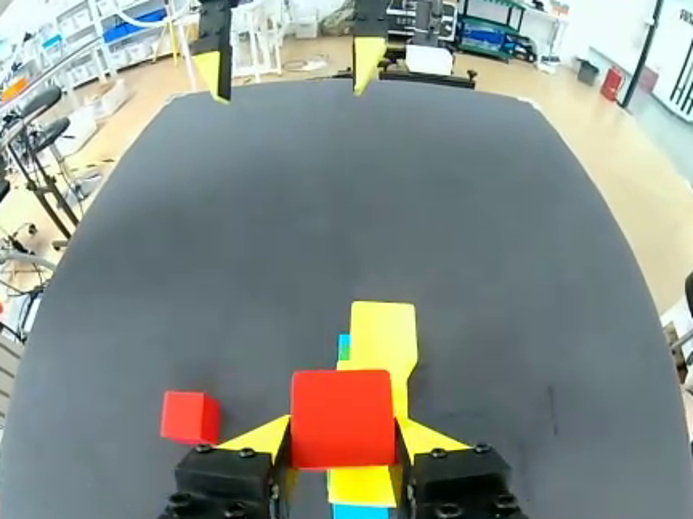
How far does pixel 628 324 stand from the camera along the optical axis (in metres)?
0.24

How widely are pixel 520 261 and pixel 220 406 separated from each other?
278 millimetres

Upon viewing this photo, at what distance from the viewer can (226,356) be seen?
9.05 inches

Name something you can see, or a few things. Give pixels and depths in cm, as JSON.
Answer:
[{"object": "red cube", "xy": [342, 415], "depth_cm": 8.9}]

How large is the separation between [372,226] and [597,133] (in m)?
2.91

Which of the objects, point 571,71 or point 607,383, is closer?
point 607,383

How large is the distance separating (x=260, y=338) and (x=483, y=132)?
399mm

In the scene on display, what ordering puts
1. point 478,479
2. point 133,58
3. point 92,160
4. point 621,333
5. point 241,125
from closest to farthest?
point 478,479 < point 621,333 < point 241,125 < point 92,160 < point 133,58

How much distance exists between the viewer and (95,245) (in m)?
0.30

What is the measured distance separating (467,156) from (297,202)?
21.6 centimetres

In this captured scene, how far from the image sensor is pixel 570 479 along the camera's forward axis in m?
0.16

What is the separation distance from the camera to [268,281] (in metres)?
0.27

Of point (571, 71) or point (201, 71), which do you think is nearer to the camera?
point (201, 71)

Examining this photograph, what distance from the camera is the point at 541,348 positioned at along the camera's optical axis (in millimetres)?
230

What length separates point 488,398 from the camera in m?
0.21

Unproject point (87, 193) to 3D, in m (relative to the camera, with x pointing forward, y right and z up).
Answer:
(1.646, -1.617, 0.471)

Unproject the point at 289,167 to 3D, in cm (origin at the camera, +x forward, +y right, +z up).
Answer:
(36.5, -6.3, 10.3)

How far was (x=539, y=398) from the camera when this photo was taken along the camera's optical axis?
0.673 feet
